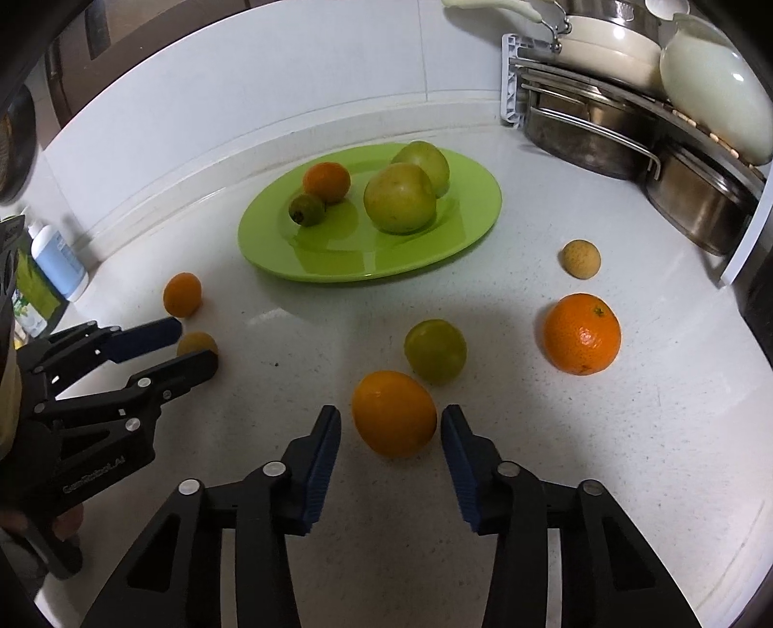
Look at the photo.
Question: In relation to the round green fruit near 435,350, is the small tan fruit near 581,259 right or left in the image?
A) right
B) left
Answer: A

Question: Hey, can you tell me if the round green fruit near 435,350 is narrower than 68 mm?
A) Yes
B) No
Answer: A

